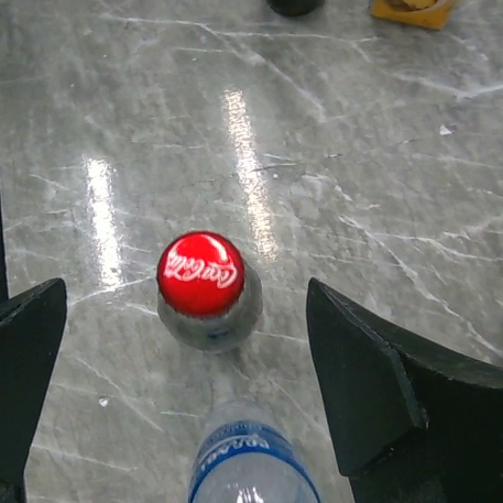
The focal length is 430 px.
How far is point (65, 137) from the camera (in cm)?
41.4
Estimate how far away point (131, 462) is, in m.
0.347
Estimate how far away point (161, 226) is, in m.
0.388
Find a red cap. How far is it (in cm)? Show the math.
Pixel: (201, 265)
Edges: (157, 274), (243, 274)
Apparent span = 243 - 157 = 86 px
Actual span ≈ 2.6 cm
Depth = focal length * actual span / apparent span = 430 * 2.6 / 86 = 13.0 cm
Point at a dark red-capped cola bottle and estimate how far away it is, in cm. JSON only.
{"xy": [210, 305], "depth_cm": 12.9}
